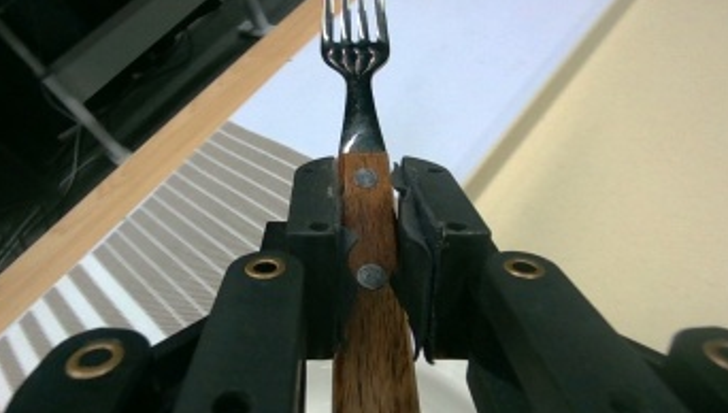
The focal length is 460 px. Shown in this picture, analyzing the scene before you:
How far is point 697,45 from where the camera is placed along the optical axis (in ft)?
0.945

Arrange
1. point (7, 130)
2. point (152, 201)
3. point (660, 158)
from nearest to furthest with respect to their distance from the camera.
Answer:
1. point (660, 158)
2. point (152, 201)
3. point (7, 130)

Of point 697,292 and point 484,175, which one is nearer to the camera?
point 697,292

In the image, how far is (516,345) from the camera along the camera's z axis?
65mm

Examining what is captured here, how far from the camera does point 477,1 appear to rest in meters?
0.388

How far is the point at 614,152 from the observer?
256 mm

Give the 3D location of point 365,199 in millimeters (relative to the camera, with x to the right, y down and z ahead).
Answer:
(0, -2, 114)

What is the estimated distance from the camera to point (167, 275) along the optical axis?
0.967 ft

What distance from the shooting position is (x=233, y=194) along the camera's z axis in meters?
0.326

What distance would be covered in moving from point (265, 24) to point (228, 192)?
1.571 m

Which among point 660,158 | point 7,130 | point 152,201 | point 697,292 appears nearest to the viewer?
point 697,292

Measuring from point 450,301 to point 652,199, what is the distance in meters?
0.196

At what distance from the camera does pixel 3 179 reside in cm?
132.8

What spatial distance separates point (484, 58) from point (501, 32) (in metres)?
0.031

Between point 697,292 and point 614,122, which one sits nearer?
point 697,292

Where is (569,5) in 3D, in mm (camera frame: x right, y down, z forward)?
(151, -148, 351)

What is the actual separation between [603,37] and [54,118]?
155.5 centimetres

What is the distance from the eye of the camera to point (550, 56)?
32.1 cm

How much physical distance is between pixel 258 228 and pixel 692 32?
29.6cm

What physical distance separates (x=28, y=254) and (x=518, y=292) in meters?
0.446

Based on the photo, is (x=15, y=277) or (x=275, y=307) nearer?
(x=275, y=307)

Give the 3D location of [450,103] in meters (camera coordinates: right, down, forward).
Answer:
(0.058, -0.070, 0.321)

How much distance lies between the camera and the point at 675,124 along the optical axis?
10.10 inches
